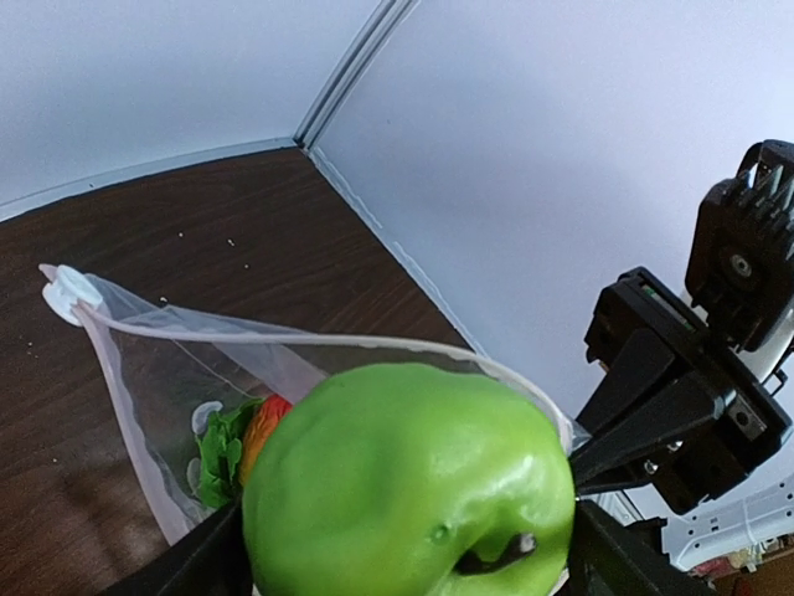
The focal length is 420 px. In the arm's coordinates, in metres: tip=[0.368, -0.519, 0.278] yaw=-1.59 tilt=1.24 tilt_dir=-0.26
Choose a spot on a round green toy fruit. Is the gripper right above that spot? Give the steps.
Round green toy fruit: at (412, 481)
Going straight down, the gripper lands at: (412, 526)
Error right in the picture ≈ -0.020 m
Error up in the picture ≈ 0.000 m
Picture right, in the arm's axes = (cos(yaw), sin(yaw)) = (cos(-1.59), sin(-1.59)) = (-0.019, -1.000)
Picture up, in the arm's axes = (-sin(yaw), cos(yaw)) = (1.000, -0.019)
Move = error right × picture right + error up × picture up = -0.020 × (-0.019, -1.000) + 0.000 × (1.000, -0.019) = (0.000, 0.020) m
Goal = tip + move = (0.368, -0.519) + (0.000, 0.020) = (0.368, -0.499) m
Distance to move = √(0.000² + 0.020²) = 0.02000 m
Lined up (within 0.02 m)? 0.02000 ≥ 0.02, so no
